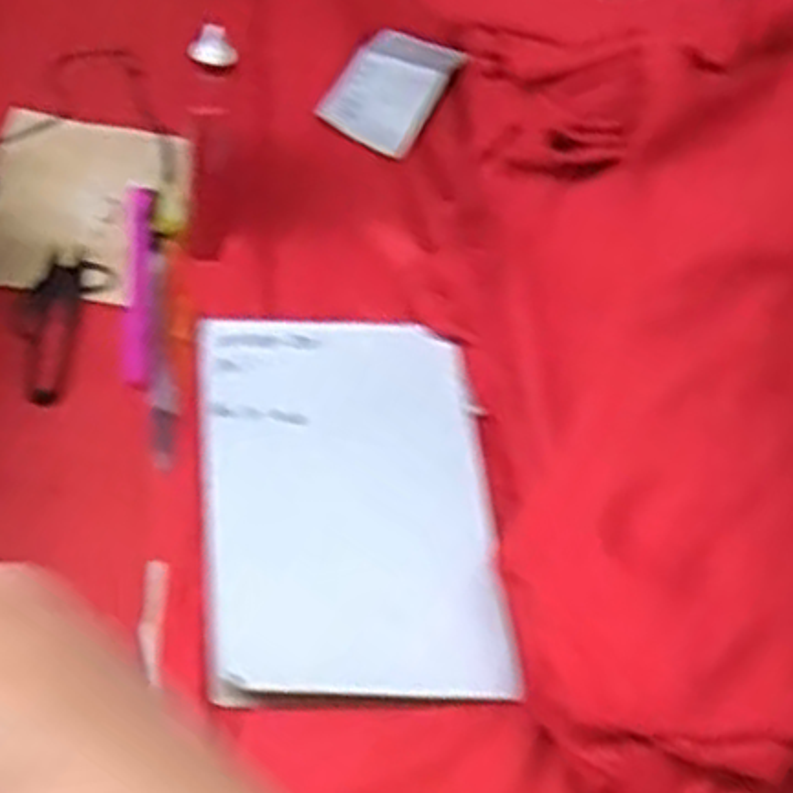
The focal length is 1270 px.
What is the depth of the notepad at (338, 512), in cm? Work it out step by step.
Edge pixels: (358, 322), (358, 700)
Physical span parallel to the image plane ≈ 17.1 cm
Span in the image = 700 - 322 = 378 px
Depth = focal length × physical span / span in the image = 1270 × 17.1 / 378 = 57.5 cm
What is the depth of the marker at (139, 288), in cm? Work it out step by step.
Edge pixels: (141, 186), (136, 387)
Physical span parallel to the image plane ≈ 10.1 cm
Span in the image = √((141 - 136)² + (387 - 186)²) = 201 px
Depth = focal length × physical span / span in the image = 1270 × 10.1 / 201 = 63.8 cm
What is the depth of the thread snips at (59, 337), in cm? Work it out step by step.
Edge pixels: (73, 255), (30, 402)
Physical span parallel to the image plane ≈ 7.6 cm
Span in the image = √((73 - 30)² + (402 - 255)²) = 153 px
Depth = focal length × physical span / span in the image = 1270 × 7.6 / 153 = 63.1 cm
